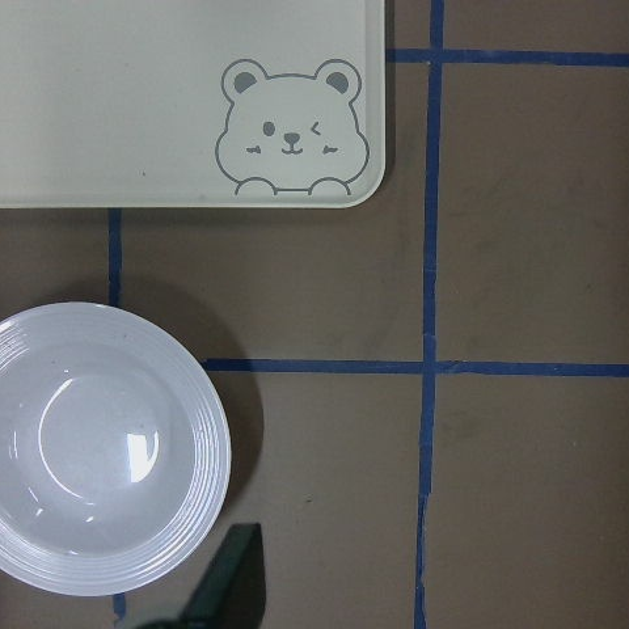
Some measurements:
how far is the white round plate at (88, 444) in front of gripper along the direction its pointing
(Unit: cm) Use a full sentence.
Along the tool axis, the white round plate at (88, 444) sits beyond the tool tip by 30.9 centimetres.
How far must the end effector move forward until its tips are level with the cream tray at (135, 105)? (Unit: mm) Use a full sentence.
The forward offset of the cream tray at (135, 105) from the gripper's fingertips along the approach axis is 315 millimetres.
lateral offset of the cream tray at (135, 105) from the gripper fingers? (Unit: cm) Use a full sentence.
The off-center distance of the cream tray at (135, 105) from the gripper centerline is 21.3 centimetres left.
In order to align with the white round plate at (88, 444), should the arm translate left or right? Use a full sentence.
To bring the tool in line with the white round plate at (88, 444), nudge it left.
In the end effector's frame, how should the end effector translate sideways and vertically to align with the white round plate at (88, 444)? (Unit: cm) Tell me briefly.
The gripper should go 25.7 centimetres left and 7.3 centimetres down.
